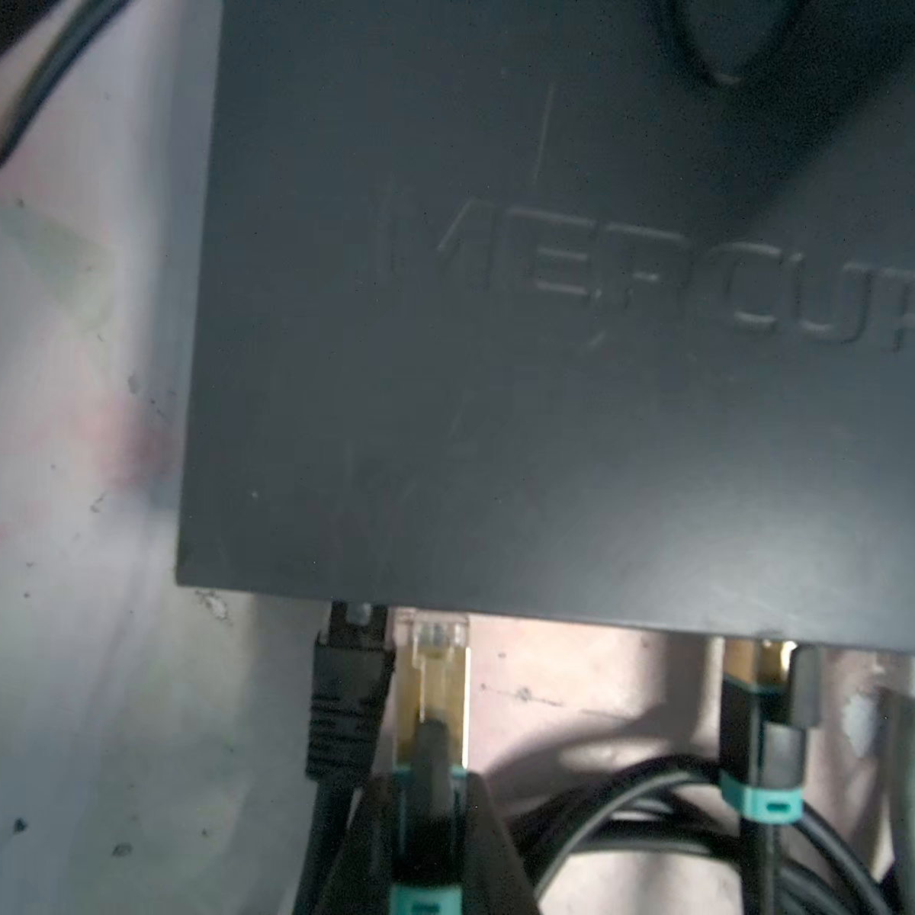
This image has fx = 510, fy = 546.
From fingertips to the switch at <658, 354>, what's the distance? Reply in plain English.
Distance is 8.3 cm.
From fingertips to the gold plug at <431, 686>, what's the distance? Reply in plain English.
Distance is 2.1 cm.
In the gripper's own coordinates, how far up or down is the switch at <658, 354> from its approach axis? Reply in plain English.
The gripper should go 6.9 cm up.
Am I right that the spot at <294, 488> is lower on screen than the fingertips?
No.
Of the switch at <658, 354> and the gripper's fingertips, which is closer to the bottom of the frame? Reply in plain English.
The gripper's fingertips are closer to the bottom edge than the switch at <658, 354>.
